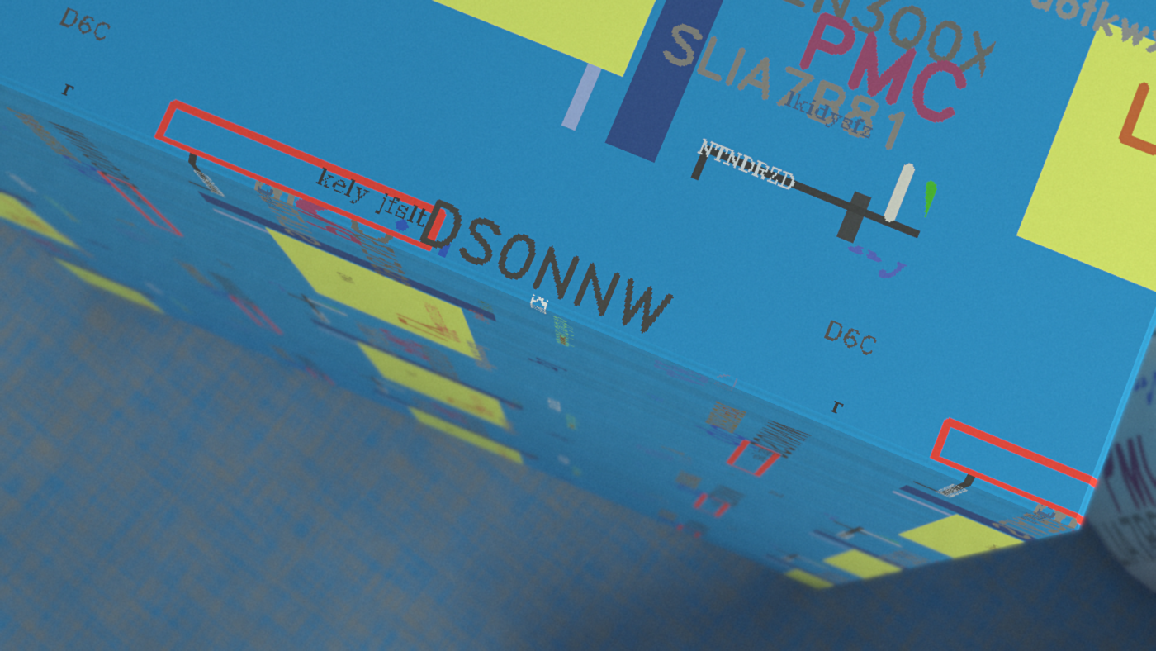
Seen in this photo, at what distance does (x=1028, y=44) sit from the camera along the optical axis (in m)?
0.19

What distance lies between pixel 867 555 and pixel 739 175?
0.11 meters

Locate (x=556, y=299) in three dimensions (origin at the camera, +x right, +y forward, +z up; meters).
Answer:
(-0.002, 0.183, 0.003)

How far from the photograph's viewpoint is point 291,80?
187 millimetres

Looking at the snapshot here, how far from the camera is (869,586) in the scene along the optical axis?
38.9 cm

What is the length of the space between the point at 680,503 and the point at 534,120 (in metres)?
0.15

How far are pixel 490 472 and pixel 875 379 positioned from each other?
0.22m

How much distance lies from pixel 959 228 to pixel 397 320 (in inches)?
3.31

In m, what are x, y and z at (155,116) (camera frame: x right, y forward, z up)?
(-0.041, 0.187, 0.021)

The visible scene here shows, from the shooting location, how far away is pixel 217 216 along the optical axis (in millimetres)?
217

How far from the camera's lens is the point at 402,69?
0.615ft

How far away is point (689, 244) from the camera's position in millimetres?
184

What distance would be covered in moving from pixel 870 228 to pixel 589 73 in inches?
1.24

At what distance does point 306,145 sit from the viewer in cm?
18.6

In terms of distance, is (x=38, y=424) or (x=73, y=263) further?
(x=38, y=424)

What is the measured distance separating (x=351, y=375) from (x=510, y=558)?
60 mm

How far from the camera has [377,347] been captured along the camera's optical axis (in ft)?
0.93

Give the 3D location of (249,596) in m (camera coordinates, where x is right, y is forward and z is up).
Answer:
(-0.067, 0.390, -0.056)

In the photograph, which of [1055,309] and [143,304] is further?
[143,304]

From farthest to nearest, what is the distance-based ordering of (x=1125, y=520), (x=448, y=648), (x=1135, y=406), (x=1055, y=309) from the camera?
(x=448, y=648)
(x=1125, y=520)
(x=1135, y=406)
(x=1055, y=309)

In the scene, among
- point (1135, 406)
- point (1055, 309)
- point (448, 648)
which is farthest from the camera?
point (448, 648)

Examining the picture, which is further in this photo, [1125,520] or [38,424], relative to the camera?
[38,424]

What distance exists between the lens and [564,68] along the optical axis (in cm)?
18.7
